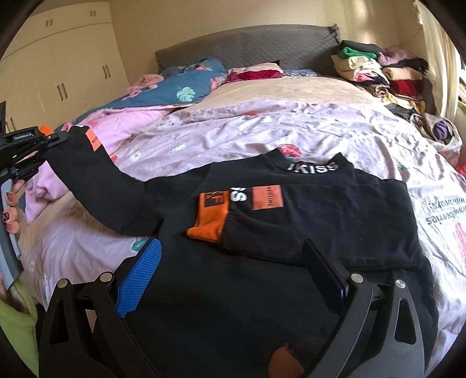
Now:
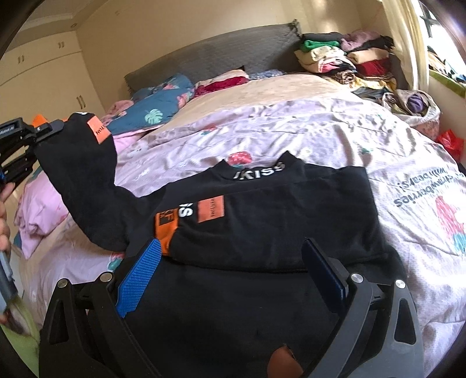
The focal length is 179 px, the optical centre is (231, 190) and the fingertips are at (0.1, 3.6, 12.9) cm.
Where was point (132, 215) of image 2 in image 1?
[164, 195]
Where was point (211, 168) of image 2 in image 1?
[263, 155]
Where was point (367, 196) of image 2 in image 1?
[409, 210]
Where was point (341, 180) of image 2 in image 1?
[388, 190]
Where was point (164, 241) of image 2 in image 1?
[214, 226]
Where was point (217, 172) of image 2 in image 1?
[270, 160]
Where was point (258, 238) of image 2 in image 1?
[319, 234]
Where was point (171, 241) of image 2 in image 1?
[224, 226]
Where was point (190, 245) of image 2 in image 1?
[247, 234]
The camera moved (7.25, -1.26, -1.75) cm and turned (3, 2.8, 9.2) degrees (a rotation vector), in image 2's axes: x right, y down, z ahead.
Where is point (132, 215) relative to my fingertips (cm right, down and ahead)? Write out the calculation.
Match in image 1: (164, 195)
Lens distortion: too large to triangulate
Estimated depth ~ 29.4 cm
Right of the camera ~ -18.5 cm
Down from the camera ~ 4.7 cm
From the fingertips = (right, down, depth) - fingertips = (-18.5, 4.7, 29.4) - (0.1, 3.6, 12.9) = (-18.6, 1.1, 16.5) cm
Is that point where the fingertips would close? no
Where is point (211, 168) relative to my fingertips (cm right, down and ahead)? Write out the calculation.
Match in image 1: (263, 155)
Lens distortion: small
Without the rotation = (263, 155) rotated by (-3, -2.8, -9.2) degrees = (249, 161)
Disparity in x = 249 - 211 = 38 px
Pixels from centre = 249 - 231 = 18 px
Depth = (focal length * move right - pixels from centre * move ahead) / disparity = (179 * 7.25 - 18 * (-1.75)) / 38 = (1297.75 - (-31.5)) / 38 = 1329.25 / 38 = 35.0 cm
Right of the camera ~ -4.1 cm
Down from the camera ~ -4.4 cm
From the fingertips = (right, down, depth) - fingertips = (-4.1, -4.4, 35.0) - (0.1, 3.6, 12.9) = (-4.2, -8.0, 22.1) cm
Is that point where the fingertips would close? no
